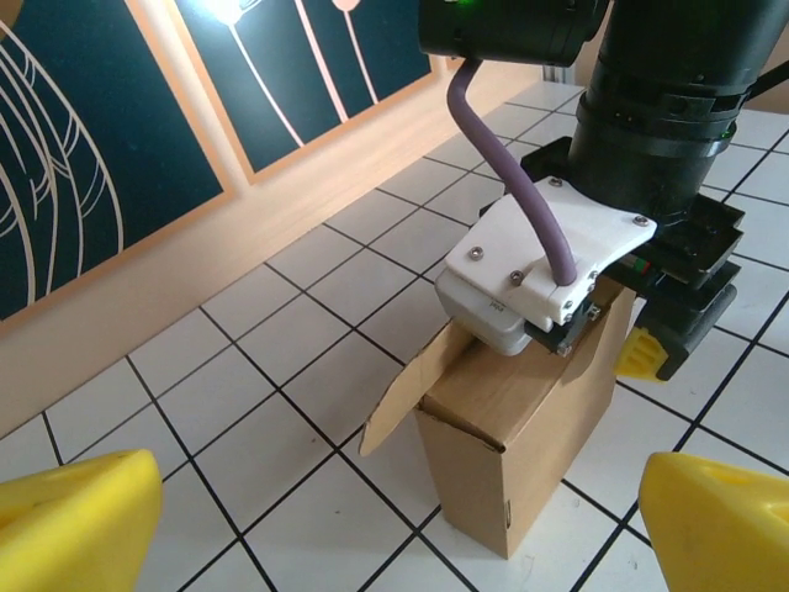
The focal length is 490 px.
Q1. Within 5cm, is the end effector aimed at the box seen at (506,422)? (Y/N)
A1. N

Q2. How much does the wrist need to advance for the fingertips to be even with the box?
A2. about 11.2cm

